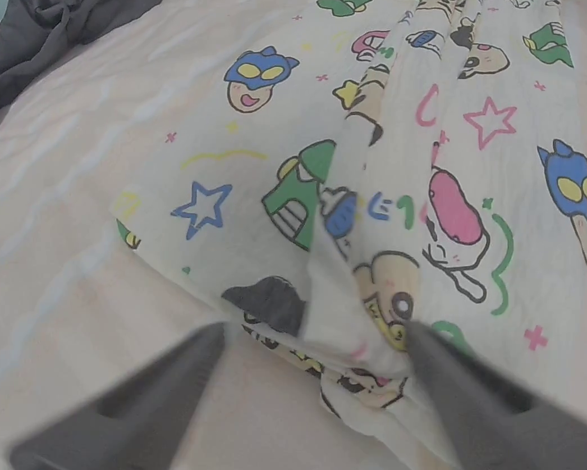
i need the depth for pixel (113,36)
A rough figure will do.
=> That's 12 in.
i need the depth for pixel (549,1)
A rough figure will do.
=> That's 5 in.
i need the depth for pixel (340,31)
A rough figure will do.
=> That's 7 in.
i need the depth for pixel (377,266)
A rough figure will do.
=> That's 4 in.
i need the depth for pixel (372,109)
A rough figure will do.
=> That's 4 in.
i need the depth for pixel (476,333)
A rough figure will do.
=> That's 3 in.
